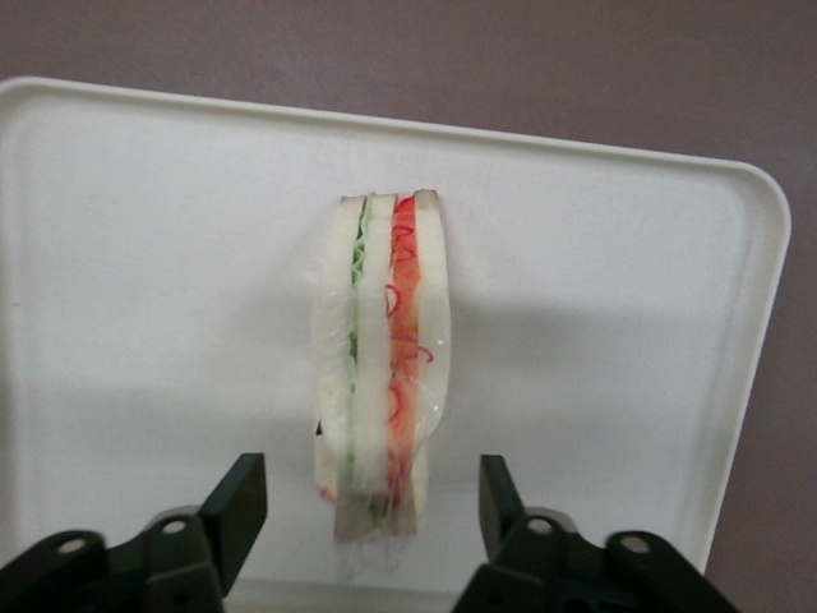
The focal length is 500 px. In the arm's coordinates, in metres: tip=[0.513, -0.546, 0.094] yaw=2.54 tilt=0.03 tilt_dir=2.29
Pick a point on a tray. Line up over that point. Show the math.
Tray: at (614, 271)
Spot straight below the gripper: (376, 455)
Error right in the picture ≈ 0.118 m
Error up in the picture ≈ 0.057 m
Picture right, in the arm's axes = (cos(yaw), sin(yaw)) = (cos(2.54), sin(2.54)) = (-0.824, 0.566)
Picture up, in the arm's axes = (-sin(yaw), cos(yaw)) = (-0.566, -0.824)
Move = error right · picture right + error up · picture up = 0.118 · (-0.824, 0.566) + 0.057 · (-0.566, -0.824) = (-0.129, 0.020) m
Goal = tip + move = (0.513, -0.546) + (-0.129, 0.020) = (0.384, -0.526) m
Length of the move = √((-0.129)² + 0.020²) = 0.131 m
Lined up to begin with (within 0.02 m)? 0.131 ≥ 0.02, so no
